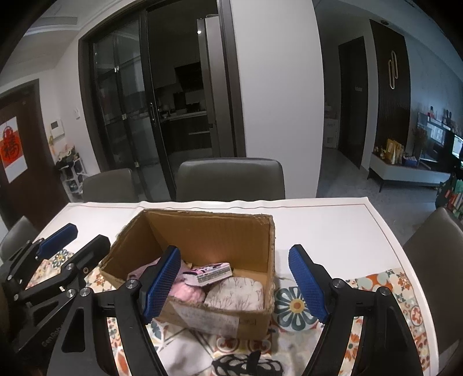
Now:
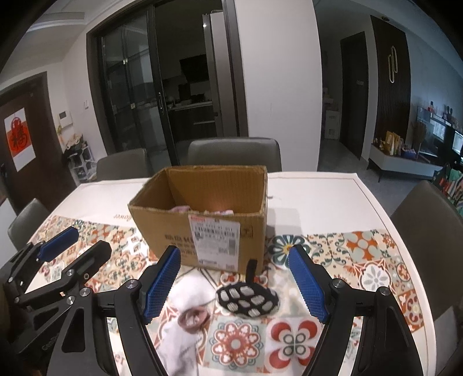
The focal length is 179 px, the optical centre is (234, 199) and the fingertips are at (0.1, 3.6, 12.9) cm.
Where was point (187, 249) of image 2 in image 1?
[175, 312]
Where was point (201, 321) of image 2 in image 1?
out of view
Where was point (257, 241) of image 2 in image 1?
[261, 326]
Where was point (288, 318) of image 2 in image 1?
out of view
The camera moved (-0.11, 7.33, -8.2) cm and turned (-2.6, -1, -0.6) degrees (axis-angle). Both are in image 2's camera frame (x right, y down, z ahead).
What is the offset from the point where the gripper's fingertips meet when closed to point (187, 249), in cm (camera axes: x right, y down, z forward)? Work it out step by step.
Match in image 1: (175, 312)
Lens distortion: too large to triangulate
Depth by eye ≈ 29.4 cm
Right of the camera ≈ -8.1 cm
Down from the camera ≈ 8.7 cm
Offset = (right, down, depth) - fingertips = (-8.1, 8.7, 29.4) - (0.1, 3.6, 12.9) = (-8.2, 5.1, 16.5) cm
Between the fingers? no
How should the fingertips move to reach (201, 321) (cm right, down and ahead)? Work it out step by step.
Match in image 1: out of view, so can't triangulate
Depth by eye ≈ 23.0 cm
Right of the camera ≈ -5.1 cm
Down from the camera ≈ 19.2 cm
Offset = (right, down, depth) - fingertips = (-5.1, 19.2, 23.0) - (0.1, 3.6, 12.9) = (-5.2, 15.6, 10.1) cm
Between the fingers? no
